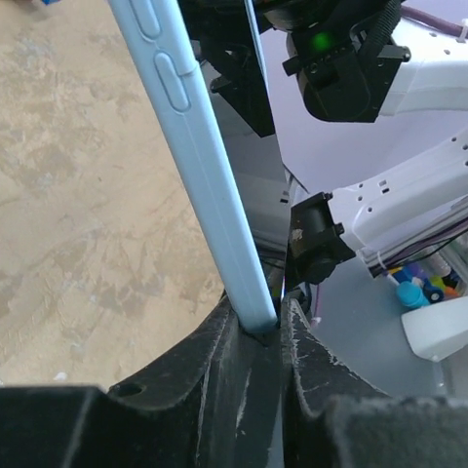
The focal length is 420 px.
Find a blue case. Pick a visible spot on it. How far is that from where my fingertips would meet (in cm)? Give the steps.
Where the fingertips would meet: pixel (259, 306), depth ≈ 14.8 cm
Blue case: pixel (150, 21), depth ≈ 7.8 cm
Forward = object depth − fingertip depth = 7.8 − 14.8 = -7.0 cm
Right of the fingertips ≈ -1.7 cm
Down from the fingertips ≈ -6.5 cm
Straight-line distance = √(forward² + right² + down²) = √((-7.0)² + (-1.7)² + (-6.5)²) = 9.7 cm
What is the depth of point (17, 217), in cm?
36.7
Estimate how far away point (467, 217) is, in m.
0.77
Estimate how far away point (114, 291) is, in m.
0.40
